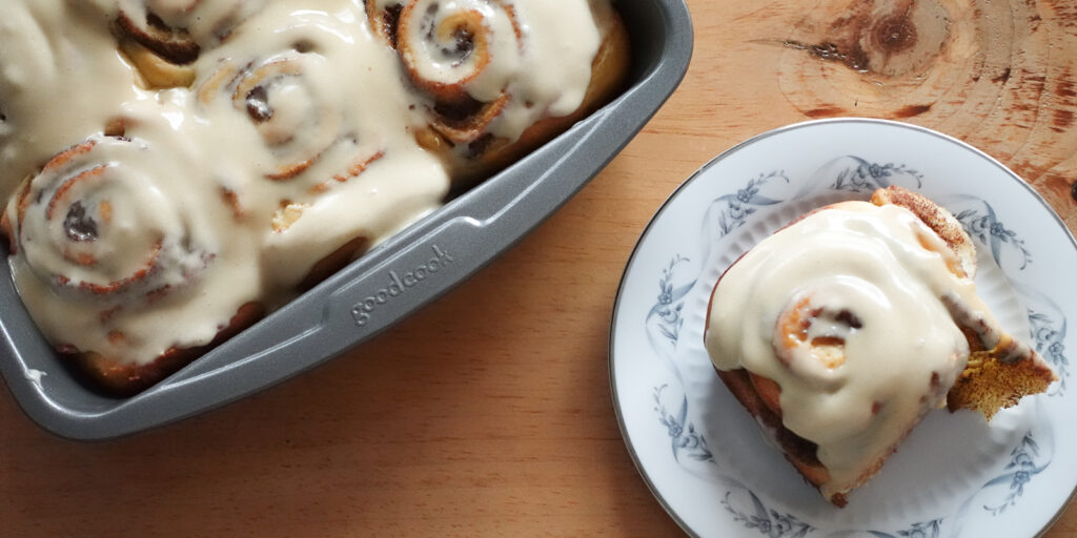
* **depth at the cinnamon roll at <862, 336>:** 16 inches
* **object width the cinnamon roll at <862, 336>:** 4 inches
